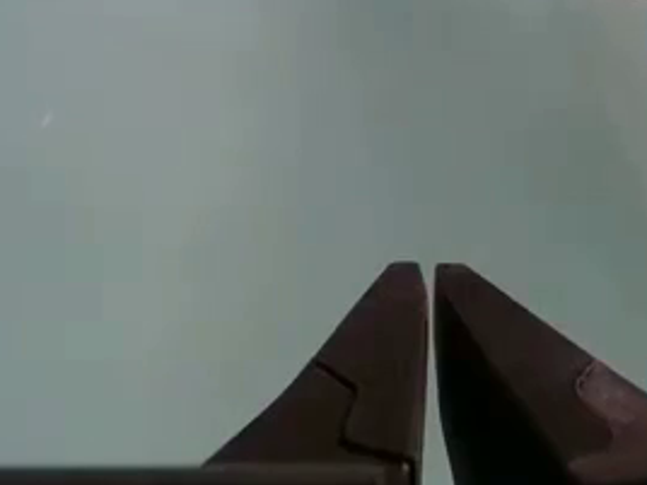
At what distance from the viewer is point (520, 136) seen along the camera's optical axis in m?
0.43

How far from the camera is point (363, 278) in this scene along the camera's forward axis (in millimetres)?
338

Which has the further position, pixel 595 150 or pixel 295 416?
pixel 595 150

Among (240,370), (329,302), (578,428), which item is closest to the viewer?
(578,428)

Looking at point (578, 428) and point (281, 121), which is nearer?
point (578, 428)

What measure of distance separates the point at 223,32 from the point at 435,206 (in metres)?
0.16

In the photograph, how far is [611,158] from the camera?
1.418 ft

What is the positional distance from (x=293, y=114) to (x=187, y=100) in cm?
5.3

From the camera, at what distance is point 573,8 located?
54.5cm

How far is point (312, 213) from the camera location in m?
0.36

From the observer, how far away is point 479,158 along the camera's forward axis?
16.06 inches

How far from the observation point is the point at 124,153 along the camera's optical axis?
0.36 m

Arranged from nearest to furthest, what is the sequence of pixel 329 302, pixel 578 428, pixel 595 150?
1. pixel 578 428
2. pixel 329 302
3. pixel 595 150

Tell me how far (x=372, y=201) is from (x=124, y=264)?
11.7cm

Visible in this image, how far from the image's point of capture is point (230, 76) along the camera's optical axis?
41.2 centimetres

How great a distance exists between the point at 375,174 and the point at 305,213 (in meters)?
0.05

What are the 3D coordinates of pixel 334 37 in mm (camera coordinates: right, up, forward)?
(7, 121, 457)

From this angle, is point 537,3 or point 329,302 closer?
point 329,302

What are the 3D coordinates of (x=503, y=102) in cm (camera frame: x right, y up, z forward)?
(10.4, 8.1, 44.6)

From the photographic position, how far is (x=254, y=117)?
1.290 feet

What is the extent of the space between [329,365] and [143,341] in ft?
0.76

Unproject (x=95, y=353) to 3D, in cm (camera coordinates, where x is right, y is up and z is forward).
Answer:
(-8.1, -3.9, 29.0)
